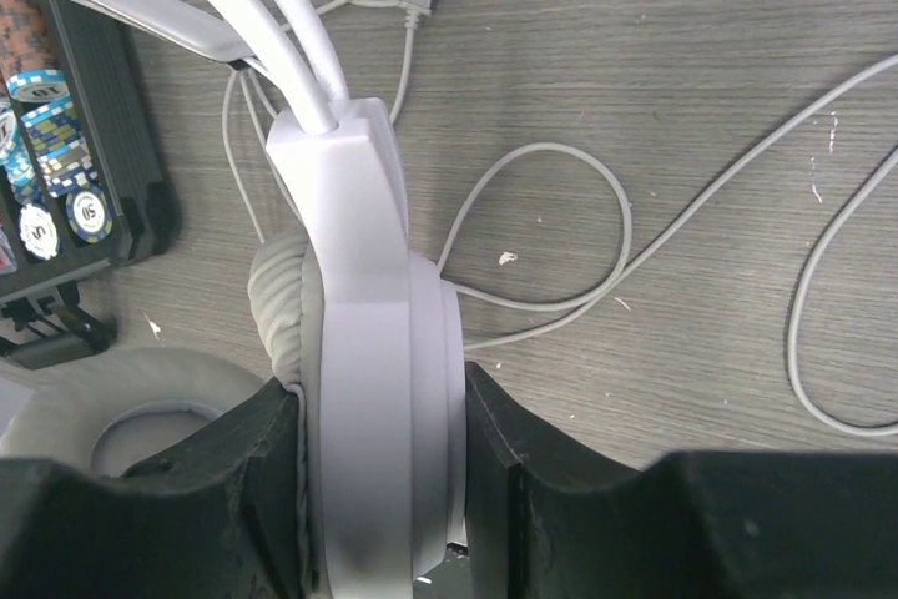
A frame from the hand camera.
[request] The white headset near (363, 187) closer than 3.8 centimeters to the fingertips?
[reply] no
